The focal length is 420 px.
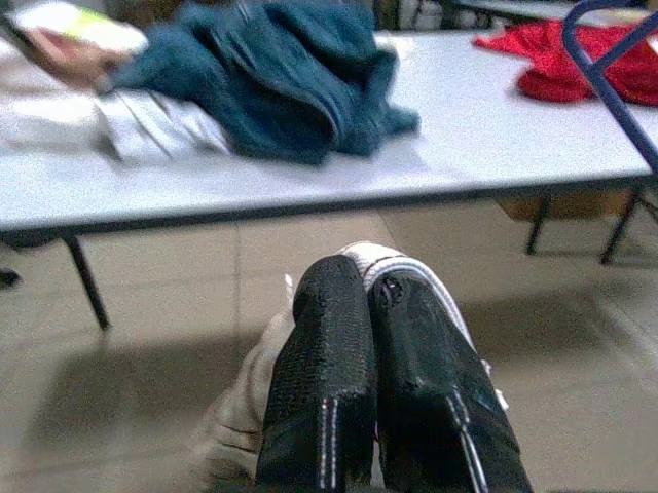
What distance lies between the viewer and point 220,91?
321 mm

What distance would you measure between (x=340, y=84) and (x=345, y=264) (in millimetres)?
270

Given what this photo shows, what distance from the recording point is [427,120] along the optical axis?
17.23 inches

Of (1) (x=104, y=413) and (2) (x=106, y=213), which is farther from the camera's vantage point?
(1) (x=104, y=413)

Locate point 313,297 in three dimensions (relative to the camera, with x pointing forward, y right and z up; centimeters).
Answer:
(7.3, -0.3, -0.9)

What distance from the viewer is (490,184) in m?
0.330

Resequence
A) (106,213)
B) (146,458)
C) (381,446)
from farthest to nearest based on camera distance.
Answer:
(146,458)
(106,213)
(381,446)

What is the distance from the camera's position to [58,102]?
0.372 metres

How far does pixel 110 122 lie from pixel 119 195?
0.062 m

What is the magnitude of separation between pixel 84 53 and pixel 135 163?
0.492 ft

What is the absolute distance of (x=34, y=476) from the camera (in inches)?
32.84

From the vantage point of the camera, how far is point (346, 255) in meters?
0.095

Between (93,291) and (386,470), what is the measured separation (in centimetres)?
119.2

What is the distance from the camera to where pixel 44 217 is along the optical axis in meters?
0.293

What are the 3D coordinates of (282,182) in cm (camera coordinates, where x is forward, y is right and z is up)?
(32.6, -3.9, 4.9)

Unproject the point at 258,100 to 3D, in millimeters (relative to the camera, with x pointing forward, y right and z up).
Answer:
(323, -57, 113)

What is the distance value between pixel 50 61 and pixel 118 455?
0.794 metres

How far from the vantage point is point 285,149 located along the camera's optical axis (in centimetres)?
32.9

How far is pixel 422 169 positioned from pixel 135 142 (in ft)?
0.768

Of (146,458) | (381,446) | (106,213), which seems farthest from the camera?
(146,458)

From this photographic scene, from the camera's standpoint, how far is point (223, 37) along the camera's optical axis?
12.76 inches

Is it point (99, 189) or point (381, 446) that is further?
point (99, 189)

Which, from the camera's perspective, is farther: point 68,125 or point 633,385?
point 633,385
